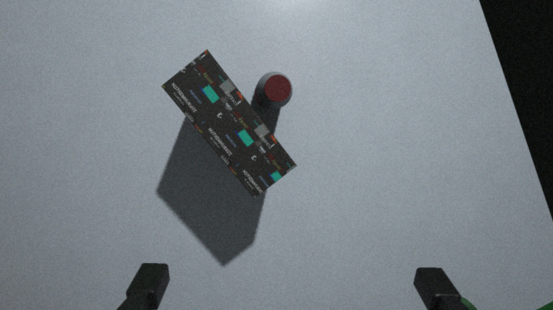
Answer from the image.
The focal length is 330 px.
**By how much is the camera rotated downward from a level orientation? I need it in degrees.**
approx. 81°

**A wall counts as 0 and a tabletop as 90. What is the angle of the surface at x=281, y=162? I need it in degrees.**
approx. 90°

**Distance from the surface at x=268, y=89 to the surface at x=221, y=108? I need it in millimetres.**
approx. 82mm

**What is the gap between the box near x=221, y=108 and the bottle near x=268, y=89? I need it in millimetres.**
approx. 15mm

